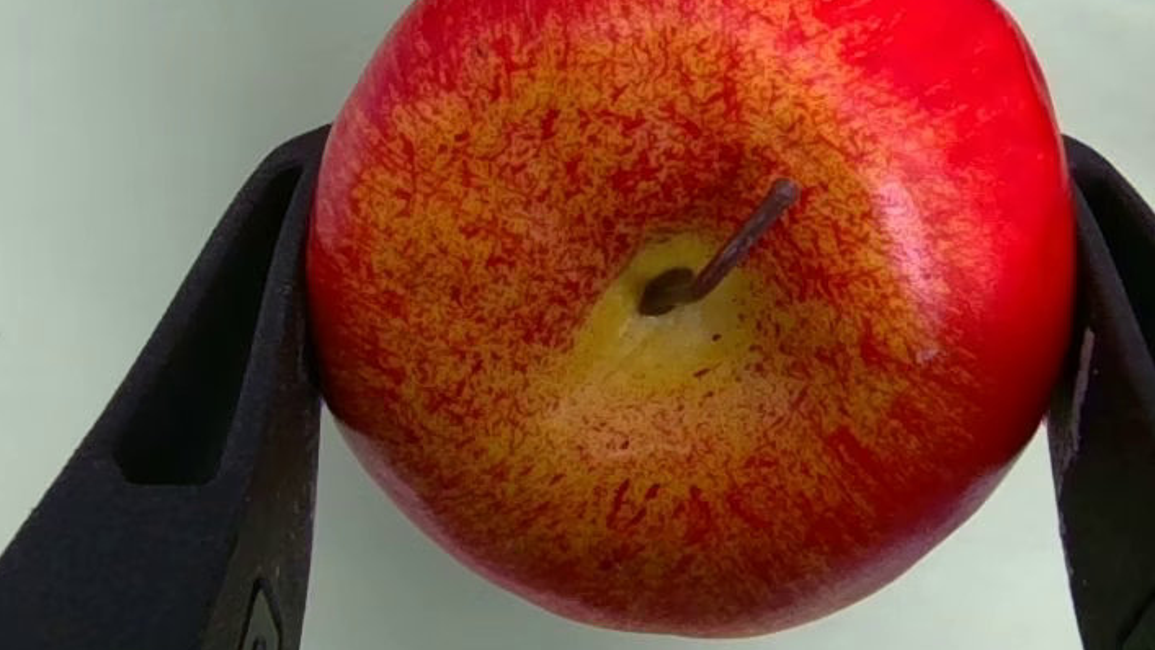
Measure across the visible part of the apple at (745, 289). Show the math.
True span ≈ 6.6 cm
Opposite edges: (390, 30), (1001, 476)
Apparent span = √((1001 - 390)² + (476 - 30)²) = 756 px
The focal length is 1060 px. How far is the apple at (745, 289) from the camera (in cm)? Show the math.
Distance from the camera = focal length · true span / apparent span = 1060 · 6.6 / 756 = 9.3 cm
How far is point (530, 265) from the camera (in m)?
0.088
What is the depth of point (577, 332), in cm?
8.9
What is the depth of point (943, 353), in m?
0.085
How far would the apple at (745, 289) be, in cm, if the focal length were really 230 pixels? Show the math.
Distance from the camera = focal length · true span / apparent span = 230 · 6.6 / 756 = 2.0 cm
